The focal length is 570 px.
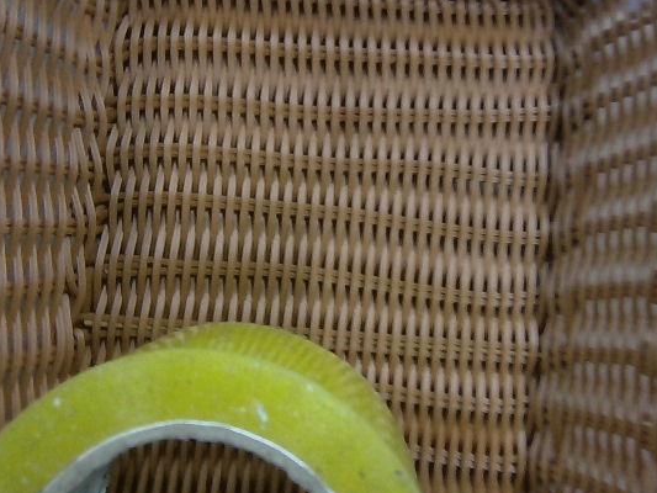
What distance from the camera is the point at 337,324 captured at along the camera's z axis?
21.5 cm

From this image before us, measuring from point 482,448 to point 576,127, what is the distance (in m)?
0.125

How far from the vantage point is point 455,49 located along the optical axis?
21.7 centimetres

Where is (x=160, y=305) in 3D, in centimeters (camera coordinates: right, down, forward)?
(-6.1, 2.1, 21.2)

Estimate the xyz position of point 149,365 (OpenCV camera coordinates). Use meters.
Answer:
(-0.032, 0.021, 0.104)

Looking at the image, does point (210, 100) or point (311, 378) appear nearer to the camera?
point (311, 378)

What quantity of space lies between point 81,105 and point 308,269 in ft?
0.332

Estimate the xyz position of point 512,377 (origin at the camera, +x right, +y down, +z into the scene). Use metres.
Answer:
(0.069, 0.049, 0.213)

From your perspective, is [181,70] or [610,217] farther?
[181,70]

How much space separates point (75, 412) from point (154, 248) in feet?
0.377

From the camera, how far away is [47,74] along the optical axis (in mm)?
197

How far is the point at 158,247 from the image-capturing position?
21.2 centimetres

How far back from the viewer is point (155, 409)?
0.103 meters

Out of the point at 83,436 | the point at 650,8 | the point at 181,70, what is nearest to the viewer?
the point at 83,436

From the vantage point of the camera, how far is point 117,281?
214 millimetres

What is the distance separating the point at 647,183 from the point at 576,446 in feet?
0.303

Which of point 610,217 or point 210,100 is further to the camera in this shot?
point 210,100

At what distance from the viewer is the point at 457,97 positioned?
0.218 m

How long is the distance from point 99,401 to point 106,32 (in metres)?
0.160

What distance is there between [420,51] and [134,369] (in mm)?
166

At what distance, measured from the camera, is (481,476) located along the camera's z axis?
0.693 ft

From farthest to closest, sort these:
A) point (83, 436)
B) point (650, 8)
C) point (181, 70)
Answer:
point (181, 70) → point (650, 8) → point (83, 436)

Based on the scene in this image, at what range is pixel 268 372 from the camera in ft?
0.336
